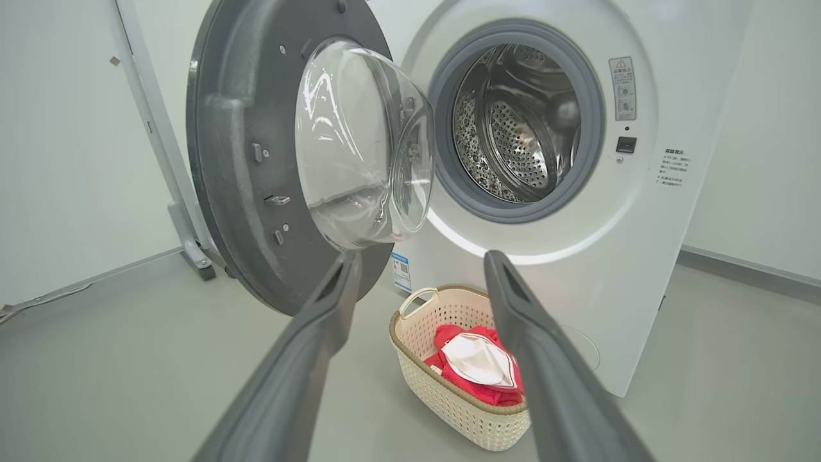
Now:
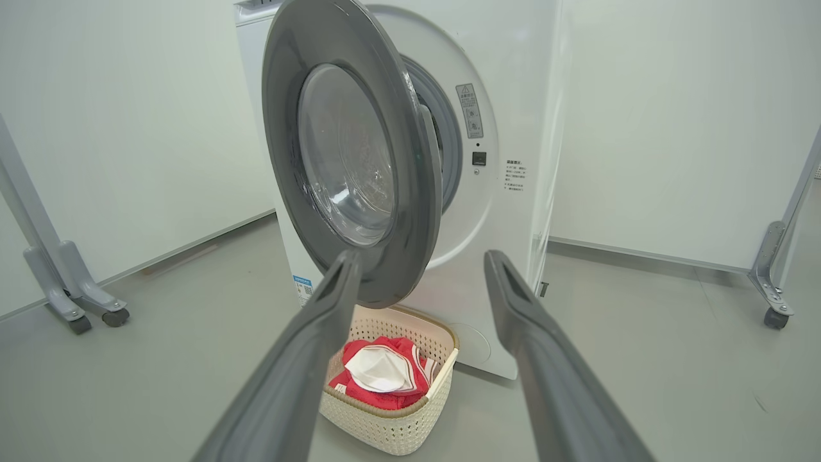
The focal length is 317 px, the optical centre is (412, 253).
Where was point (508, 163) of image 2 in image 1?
[666, 152]
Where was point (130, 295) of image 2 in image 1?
hidden
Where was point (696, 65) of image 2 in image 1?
out of view
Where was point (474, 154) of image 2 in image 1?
[621, 139]
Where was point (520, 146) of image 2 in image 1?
[684, 133]
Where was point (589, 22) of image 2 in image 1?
out of view
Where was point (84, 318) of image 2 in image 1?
[211, 267]
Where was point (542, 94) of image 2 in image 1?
[728, 71]
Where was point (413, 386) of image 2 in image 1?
[513, 384]
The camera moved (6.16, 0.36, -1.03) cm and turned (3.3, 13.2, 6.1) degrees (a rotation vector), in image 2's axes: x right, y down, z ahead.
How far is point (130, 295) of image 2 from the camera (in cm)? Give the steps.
Match in image 1: hidden, so can't triangulate
Depth by eye ≈ 99.4 cm
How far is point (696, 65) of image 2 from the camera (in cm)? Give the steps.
Match in image 1: out of view, so can't triangulate
Depth by eye ≈ 70.1 cm
